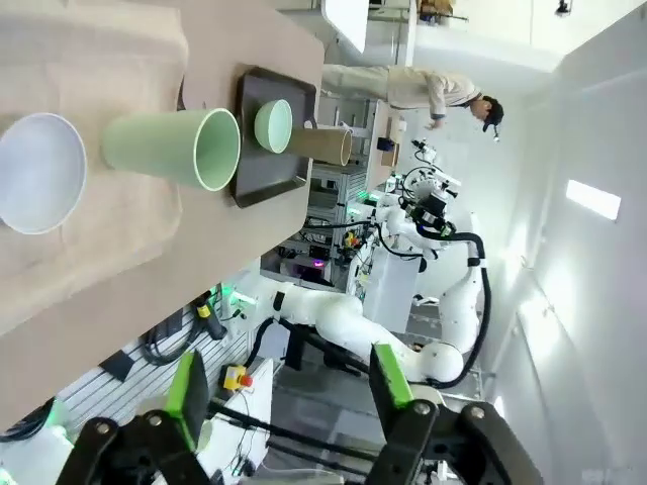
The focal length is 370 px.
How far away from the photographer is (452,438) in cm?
9.2

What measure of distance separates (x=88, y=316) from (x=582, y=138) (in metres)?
3.711

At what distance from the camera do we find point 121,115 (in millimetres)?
401

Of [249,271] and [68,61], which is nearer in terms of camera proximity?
[68,61]

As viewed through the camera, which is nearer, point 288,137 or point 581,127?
point 288,137

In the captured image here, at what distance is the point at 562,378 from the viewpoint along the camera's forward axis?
2255 mm

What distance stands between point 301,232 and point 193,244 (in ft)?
7.183

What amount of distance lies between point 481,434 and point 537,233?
14.078 ft

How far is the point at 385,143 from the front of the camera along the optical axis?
2.413 m

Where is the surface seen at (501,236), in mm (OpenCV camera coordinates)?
(2709, -190, 4883)

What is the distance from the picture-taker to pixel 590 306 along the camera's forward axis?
2.125 meters

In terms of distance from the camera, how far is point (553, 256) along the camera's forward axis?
9.975 ft

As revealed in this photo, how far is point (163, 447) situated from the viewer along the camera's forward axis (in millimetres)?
86

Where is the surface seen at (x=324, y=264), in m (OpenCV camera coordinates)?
(0.071, 0.122, 3.148)

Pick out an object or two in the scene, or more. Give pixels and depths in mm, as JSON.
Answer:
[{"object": "mint green bowl", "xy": [272, 126], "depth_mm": 716}, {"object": "white bowl", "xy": [39, 171], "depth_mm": 298}, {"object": "dark tray", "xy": [253, 177], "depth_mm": 792}, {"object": "pale green cup", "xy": [173, 148], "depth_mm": 340}, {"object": "tan-brown cup", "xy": [321, 143], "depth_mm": 834}]

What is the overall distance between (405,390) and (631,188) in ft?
8.941

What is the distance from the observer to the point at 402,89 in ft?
7.446

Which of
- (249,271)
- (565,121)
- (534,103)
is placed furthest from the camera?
(534,103)
